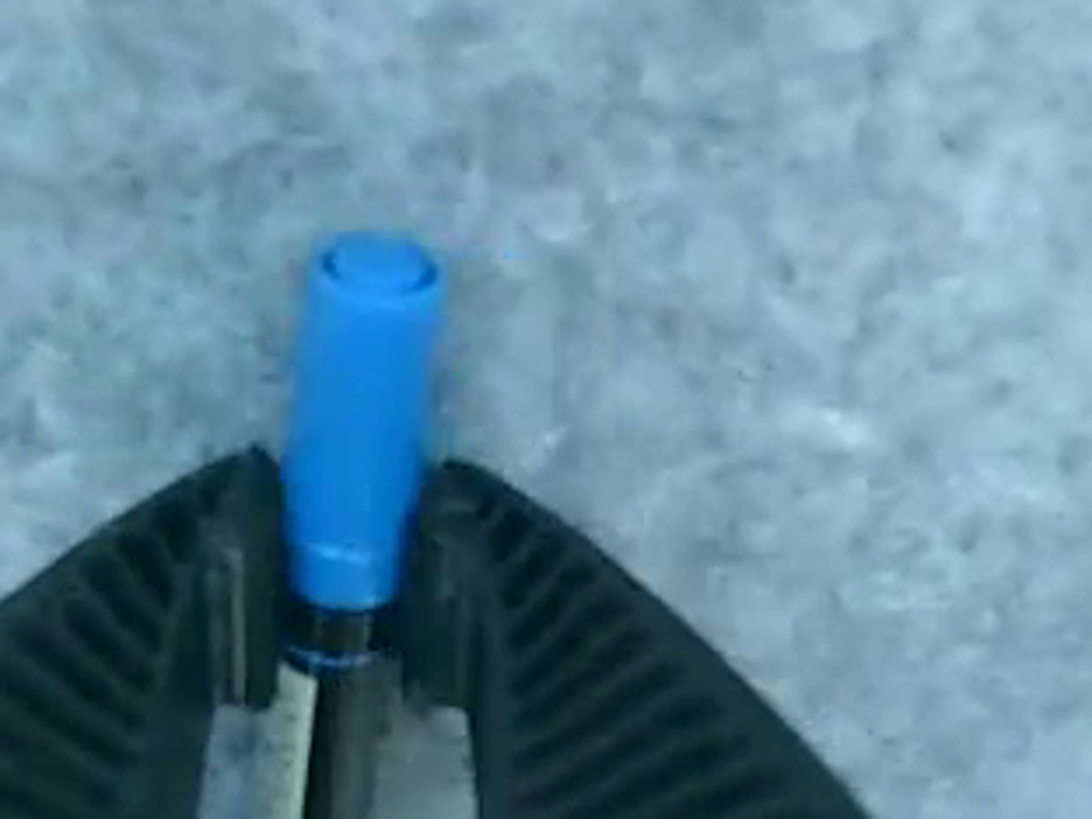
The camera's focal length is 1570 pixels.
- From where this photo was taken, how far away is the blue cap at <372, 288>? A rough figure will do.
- 10 cm.
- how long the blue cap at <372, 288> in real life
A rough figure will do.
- 3 cm.
